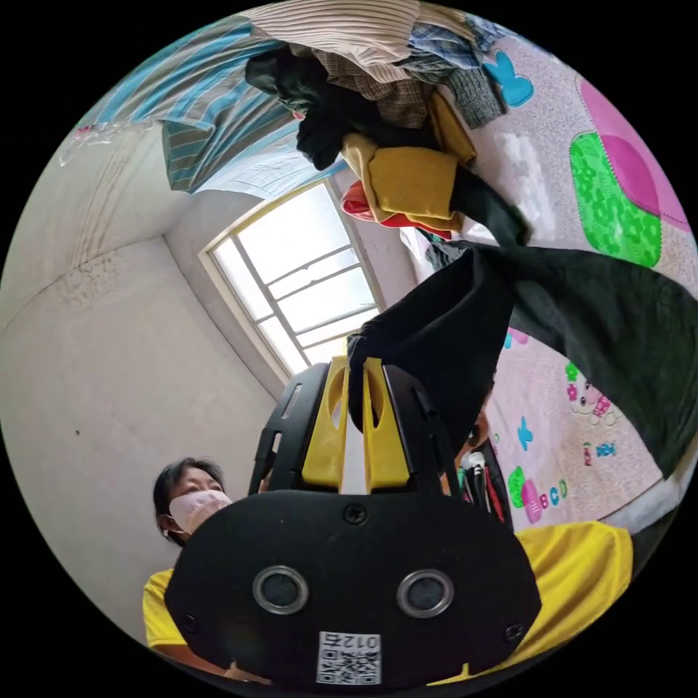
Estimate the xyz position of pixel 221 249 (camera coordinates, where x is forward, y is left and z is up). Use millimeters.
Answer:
(1962, 1548, 1275)

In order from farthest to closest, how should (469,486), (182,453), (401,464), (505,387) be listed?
1. (182,453)
2. (469,486)
3. (505,387)
4. (401,464)

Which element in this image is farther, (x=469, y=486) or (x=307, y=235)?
(x=307, y=235)

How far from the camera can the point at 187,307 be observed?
2.031 metres

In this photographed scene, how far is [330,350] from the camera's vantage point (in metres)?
2.785

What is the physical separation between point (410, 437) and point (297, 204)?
222.8 cm

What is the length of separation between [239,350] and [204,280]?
3.557 ft

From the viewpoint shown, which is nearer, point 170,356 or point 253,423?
point 170,356

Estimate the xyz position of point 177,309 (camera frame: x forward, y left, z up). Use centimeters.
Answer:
(188.6, 209.0, 54.8)

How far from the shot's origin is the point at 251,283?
223.8 centimetres

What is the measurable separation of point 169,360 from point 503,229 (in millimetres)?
2757

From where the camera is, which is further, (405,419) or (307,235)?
(307,235)

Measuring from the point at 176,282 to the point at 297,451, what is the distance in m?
2.978

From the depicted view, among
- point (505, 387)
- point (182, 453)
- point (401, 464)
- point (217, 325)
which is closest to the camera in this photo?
point (401, 464)

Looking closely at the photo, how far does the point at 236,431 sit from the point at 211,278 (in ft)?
6.518

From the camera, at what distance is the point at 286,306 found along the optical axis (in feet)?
7.846

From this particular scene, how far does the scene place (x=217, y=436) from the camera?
2.082 metres

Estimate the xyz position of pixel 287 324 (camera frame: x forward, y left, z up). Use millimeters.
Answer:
(2542, 805, 392)

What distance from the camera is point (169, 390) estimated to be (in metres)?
1.666

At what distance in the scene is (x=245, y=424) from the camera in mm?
2528

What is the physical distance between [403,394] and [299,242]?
2.218m

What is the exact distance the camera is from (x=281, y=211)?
5.496 feet

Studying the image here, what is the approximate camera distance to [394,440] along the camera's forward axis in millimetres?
70
